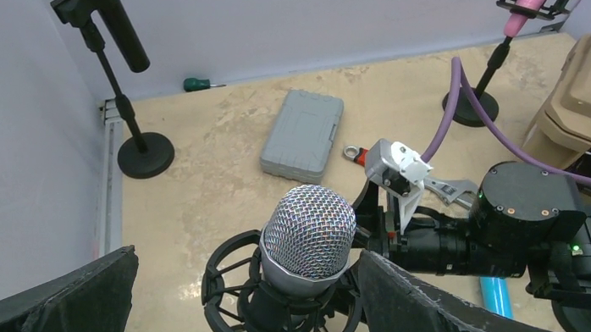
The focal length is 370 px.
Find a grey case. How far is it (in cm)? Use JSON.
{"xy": [298, 145], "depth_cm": 65.9}
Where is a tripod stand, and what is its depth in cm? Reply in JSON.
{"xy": [146, 153], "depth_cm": 69.9}
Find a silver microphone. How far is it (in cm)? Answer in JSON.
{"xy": [308, 230], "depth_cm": 17.1}
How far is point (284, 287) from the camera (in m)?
0.191
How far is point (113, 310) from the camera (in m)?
0.120
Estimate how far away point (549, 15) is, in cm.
50.5
